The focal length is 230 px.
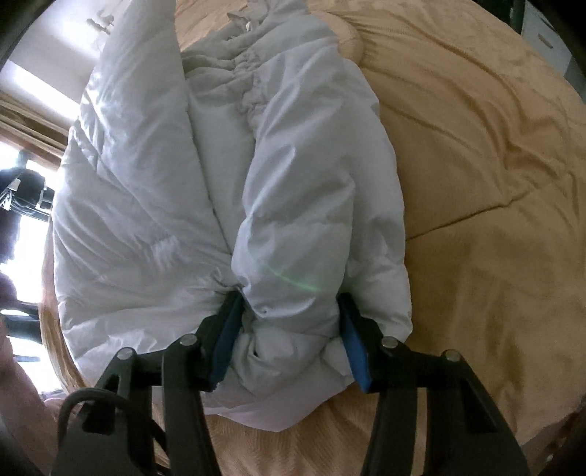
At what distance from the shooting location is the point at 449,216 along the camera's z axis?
0.361 feet

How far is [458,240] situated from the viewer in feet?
0.35

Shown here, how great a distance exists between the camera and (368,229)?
102mm

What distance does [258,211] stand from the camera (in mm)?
95

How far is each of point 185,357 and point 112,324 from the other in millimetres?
111

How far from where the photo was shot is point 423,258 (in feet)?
0.36

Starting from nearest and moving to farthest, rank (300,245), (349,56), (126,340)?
1. (300,245)
2. (126,340)
3. (349,56)

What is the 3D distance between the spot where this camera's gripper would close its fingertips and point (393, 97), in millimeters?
168

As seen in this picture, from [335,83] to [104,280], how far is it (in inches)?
8.07

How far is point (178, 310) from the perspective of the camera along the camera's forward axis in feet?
0.40

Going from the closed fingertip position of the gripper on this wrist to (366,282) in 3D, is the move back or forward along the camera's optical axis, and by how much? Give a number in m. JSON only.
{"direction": "back", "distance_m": 0.027}

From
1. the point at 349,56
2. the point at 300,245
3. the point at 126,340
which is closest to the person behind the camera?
the point at 300,245

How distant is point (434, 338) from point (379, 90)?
18.0 cm

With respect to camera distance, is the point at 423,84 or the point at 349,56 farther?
the point at 349,56

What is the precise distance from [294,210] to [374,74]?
0.517 ft

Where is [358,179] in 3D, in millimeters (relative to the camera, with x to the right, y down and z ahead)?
(32, -30, 101)

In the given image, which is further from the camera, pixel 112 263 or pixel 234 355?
pixel 112 263

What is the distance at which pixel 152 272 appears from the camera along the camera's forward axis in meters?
0.13

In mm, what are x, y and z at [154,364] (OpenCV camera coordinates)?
(-52, 46, 65)

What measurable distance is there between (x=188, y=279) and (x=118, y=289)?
0.220 ft

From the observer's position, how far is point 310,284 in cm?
9.1

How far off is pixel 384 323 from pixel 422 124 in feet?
0.45

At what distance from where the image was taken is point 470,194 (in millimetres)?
107

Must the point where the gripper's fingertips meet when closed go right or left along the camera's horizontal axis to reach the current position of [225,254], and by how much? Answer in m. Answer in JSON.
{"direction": "left", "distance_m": 0.037}

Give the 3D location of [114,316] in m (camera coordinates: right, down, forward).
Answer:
(-0.130, 0.054, 0.122)

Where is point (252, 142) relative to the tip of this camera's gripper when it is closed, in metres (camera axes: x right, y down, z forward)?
(-0.026, -0.101, 0.004)
